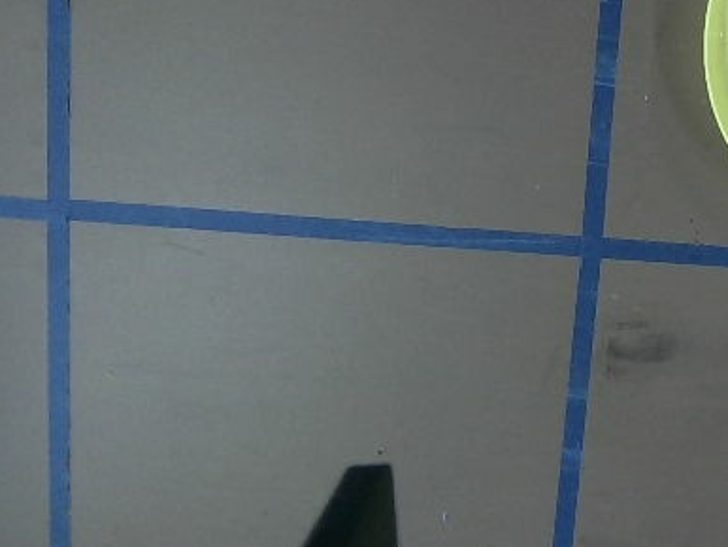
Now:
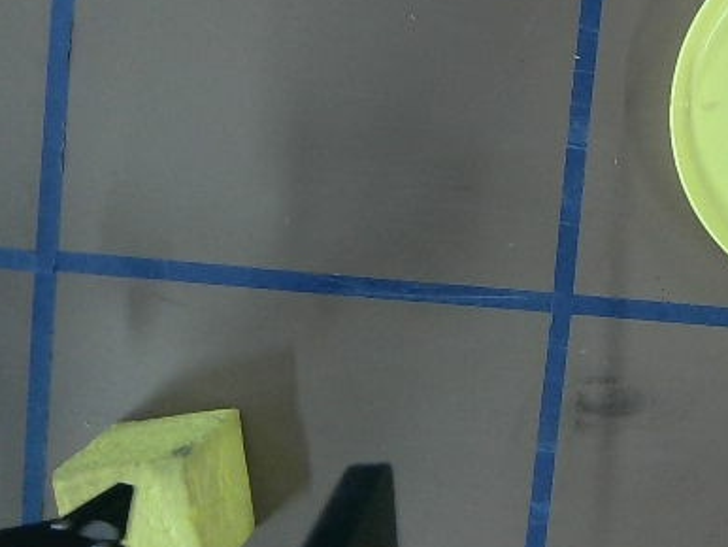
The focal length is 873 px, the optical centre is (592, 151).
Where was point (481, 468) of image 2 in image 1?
[512, 415]
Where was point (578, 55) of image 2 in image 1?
out of view
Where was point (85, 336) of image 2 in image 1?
[103, 286]
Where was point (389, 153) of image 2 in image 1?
[407, 93]
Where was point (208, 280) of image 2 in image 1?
[225, 227]
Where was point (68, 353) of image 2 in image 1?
[87, 304]
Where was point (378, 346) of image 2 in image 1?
[402, 292]
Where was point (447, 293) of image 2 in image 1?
[472, 238]
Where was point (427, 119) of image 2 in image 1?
[446, 57]
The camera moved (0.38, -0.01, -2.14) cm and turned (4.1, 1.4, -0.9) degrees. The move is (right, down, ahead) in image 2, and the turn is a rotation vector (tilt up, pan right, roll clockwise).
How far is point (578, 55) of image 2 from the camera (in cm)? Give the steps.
Match in image 1: out of view, so can't triangulate
Depth ≈ 41.4 cm
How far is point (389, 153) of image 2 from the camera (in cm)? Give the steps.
Match in image 1: (407, 93)
Lens distortion: small
With the camera's turn undone = (407, 93) rotated by (-4.1, -1.4, 0.9) degrees = (385, 152)
Parallax in x = 385 - 389 = -4 px, too small to triangulate
Depth ≈ 41.2 cm
